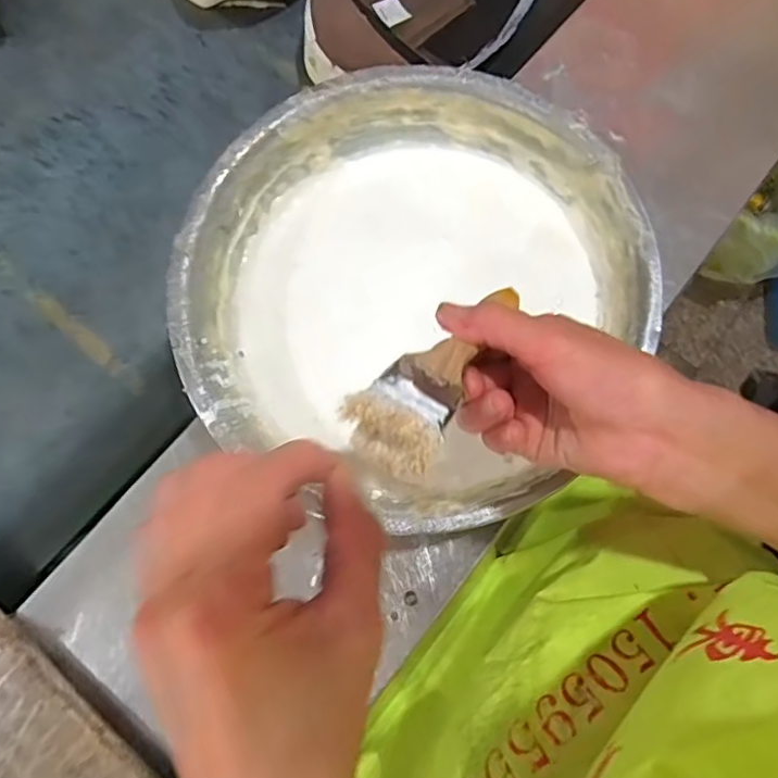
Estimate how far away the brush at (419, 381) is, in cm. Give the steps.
Edges: (508, 287), (404, 481)
True size across the view ≈ 10.1 cm
Size in the image = √((508 − 404)² + (481 − 287)²) = 220 px
Focal length ≈ 610 px
Depth = focal length × true size ÷ size in the image = 610 × 10.1 ÷ 220 = 28.0 cm
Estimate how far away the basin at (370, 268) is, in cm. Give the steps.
Edges: (166, 299), (663, 299)
True size across the view ≈ 37.8 cm
Size in the image = 663 − 166 = 497 px
Depth = focal length × true size ÷ size in the image = 610 × 37.8 ÷ 497 = 46.4 cm
